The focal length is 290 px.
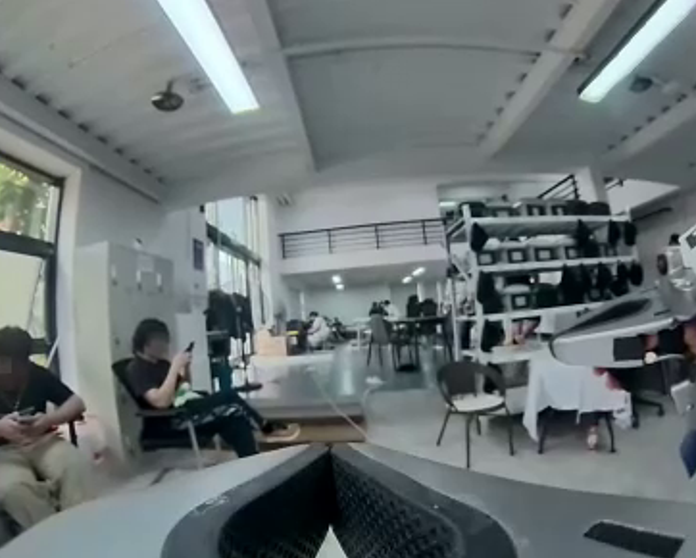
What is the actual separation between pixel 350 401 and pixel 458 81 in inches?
122.36

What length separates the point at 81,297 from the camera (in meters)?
1.752

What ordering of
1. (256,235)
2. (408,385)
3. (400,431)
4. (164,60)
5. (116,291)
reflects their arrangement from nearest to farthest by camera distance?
(164,60) < (116,291) < (400,431) < (408,385) < (256,235)

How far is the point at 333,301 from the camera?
5220 millimetres

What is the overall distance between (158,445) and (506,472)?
92.27 inches

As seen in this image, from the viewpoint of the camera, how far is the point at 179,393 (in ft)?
5.421

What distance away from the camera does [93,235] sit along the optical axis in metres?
2.054

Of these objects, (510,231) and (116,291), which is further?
(510,231)

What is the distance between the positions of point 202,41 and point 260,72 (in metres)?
0.733

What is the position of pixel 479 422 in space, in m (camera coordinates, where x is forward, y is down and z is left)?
(2.398, 1.301, -1.239)

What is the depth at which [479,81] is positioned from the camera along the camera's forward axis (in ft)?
6.897

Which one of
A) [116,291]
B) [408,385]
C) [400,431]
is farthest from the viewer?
[408,385]

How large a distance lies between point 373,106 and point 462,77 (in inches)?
30.69

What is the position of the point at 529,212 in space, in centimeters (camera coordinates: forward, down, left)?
(261.8, -66.6, -177.9)

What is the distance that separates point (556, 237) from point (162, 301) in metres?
4.248

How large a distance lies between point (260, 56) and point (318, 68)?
42.7cm

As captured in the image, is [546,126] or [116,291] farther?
[546,126]

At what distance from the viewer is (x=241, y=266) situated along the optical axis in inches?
188.66

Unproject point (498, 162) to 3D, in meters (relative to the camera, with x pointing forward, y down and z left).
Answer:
(3.142, -1.371, -1.767)

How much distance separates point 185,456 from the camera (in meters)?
1.952

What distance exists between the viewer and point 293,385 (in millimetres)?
3544

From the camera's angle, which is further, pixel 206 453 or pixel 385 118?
pixel 385 118

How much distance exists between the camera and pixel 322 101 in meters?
2.258
